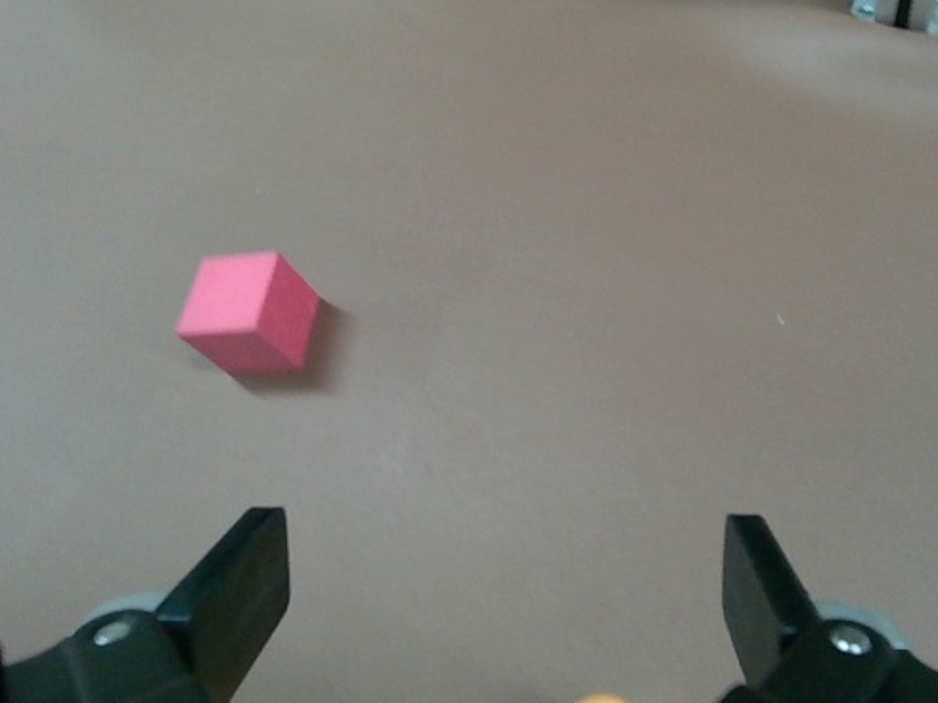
how far forward must the claw go to be level with the pink cube seen at (247,315)
Measure in cm. Answer in a sentence.
To be level with the pink cube seen at (247,315), the gripper must still advance 30.4 centimeters.
Which way and how far, horizontally and vertically, to line the fingers up with the pink cube seen at (247,315)? Measure in cm. Answer in a sentence.
The sideways and vertical offset from the gripper's axis to the pink cube seen at (247,315) is 18.3 centimeters to the left and 1.0 centimeters up.
